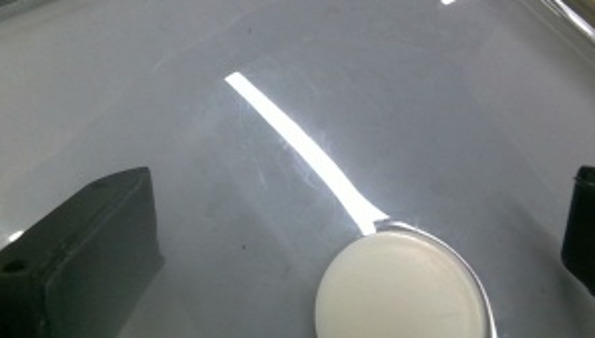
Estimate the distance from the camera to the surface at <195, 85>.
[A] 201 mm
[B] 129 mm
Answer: B
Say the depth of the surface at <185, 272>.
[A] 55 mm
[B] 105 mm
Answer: B
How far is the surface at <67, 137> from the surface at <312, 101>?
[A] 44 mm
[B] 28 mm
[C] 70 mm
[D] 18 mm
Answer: C
